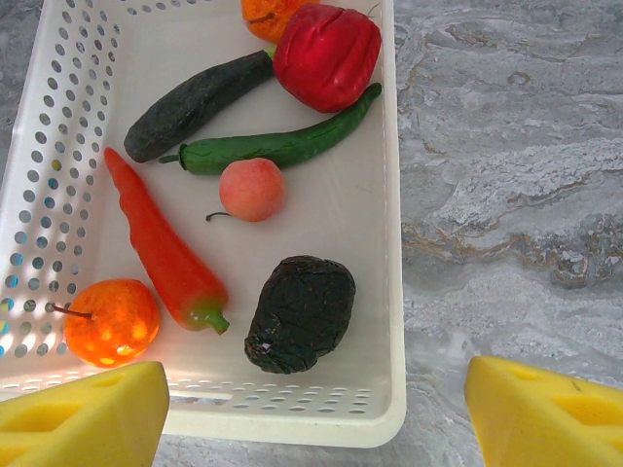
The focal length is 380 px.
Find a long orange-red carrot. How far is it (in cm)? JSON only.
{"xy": [160, 243], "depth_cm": 27.2}
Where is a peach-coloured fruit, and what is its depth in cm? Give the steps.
Location: (251, 189)
Opposite edges: (219, 189), (285, 189)
Span in pixels = 285 - 219 = 66 px
Actual span ≈ 4.5 cm
Depth = focal length × actual span / span in pixels = 380 × 4.5 / 66 = 25.9 cm
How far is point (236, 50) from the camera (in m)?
0.329
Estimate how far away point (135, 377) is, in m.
0.081
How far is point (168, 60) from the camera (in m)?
0.343
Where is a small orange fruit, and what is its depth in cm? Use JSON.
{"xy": [115, 321], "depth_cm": 24.8}
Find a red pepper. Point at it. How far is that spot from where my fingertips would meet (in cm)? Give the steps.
Where the fingertips would meet: at (317, 377), depth ≈ 9.3 cm
Red pepper: at (326, 55), depth ≈ 23.5 cm
Forward = object depth - fingertip depth = 23.5 - 9.3 = 14.2 cm
Right of the fingertips ≈ 0.7 cm
Down from the fingertips ≈ -14.6 cm
Total distance = √(forward² + right² + down²) = √(14.2² + 0.7² + (-14.6)²) = 20.4 cm
